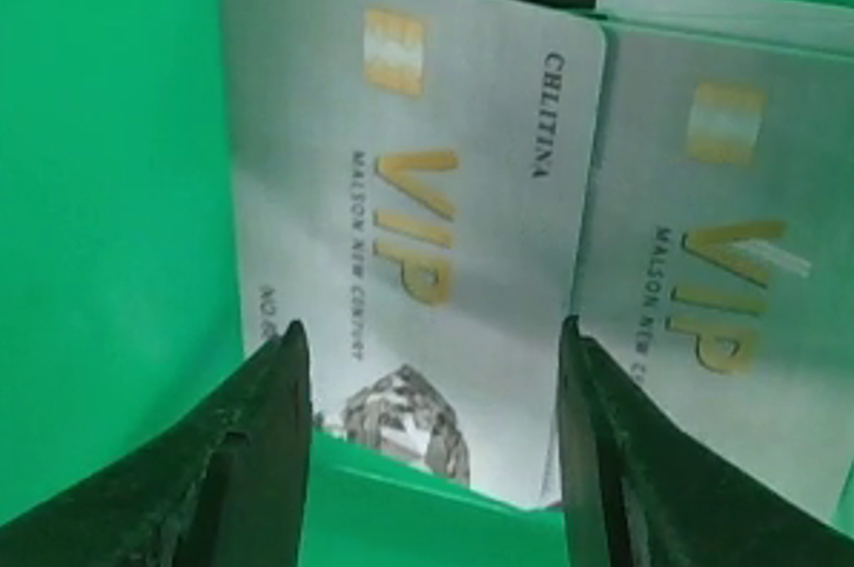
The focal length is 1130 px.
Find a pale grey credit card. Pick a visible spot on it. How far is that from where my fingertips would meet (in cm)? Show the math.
Where the fingertips would meet: at (431, 358), depth: about 14.9 cm
Pale grey credit card: at (408, 115), depth: about 14.9 cm
Ahead = object depth - fingertip depth = 14.9 - 14.9 = 0.0 cm
Right of the fingertips: about -0.3 cm
Down from the fingertips: about -3.2 cm
Total distance = sqrt(ahead^2 + right^2 + down^2) = sqrt(0.0^2 + (-0.3)^2 + (-3.2)^2) = 3.2 cm
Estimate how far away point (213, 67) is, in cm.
15.1
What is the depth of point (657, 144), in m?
0.139
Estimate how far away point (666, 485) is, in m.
0.092
